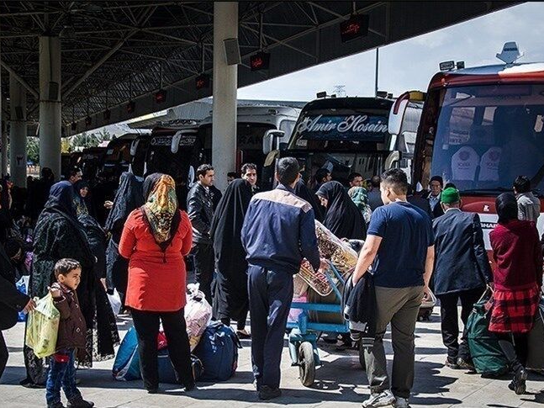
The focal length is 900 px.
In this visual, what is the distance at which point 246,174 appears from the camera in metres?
10.4

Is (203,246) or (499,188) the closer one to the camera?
(203,246)

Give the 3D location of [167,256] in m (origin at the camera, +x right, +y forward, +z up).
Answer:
(-0.86, 7.45, -0.43)

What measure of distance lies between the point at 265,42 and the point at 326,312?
81.1 ft

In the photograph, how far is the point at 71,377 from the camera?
7022 millimetres

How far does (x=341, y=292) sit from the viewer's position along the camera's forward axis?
8.16 metres

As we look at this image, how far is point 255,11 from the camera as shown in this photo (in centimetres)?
2859

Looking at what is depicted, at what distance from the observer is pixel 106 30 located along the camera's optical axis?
1374 inches

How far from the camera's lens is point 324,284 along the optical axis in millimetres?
8176

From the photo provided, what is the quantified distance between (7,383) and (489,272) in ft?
14.6

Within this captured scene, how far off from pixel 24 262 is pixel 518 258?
22.1ft

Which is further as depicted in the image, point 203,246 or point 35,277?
point 203,246

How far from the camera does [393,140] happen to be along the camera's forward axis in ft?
61.1

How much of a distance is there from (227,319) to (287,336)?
0.91 meters

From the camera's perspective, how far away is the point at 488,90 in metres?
14.0

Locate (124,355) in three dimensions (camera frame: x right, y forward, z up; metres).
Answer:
(-1.32, 8.03, -1.35)

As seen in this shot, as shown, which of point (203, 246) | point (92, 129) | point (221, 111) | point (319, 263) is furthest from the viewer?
point (92, 129)

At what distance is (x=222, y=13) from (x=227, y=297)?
1310 cm

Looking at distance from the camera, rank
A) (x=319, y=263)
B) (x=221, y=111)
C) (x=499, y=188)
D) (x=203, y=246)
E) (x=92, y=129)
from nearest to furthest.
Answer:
(x=319, y=263) → (x=203, y=246) → (x=499, y=188) → (x=221, y=111) → (x=92, y=129)

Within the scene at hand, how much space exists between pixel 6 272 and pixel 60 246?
1030mm

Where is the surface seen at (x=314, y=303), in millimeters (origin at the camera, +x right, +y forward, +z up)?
(392, 8261, -907)

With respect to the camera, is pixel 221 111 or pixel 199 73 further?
pixel 199 73

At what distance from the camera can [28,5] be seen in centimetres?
3266
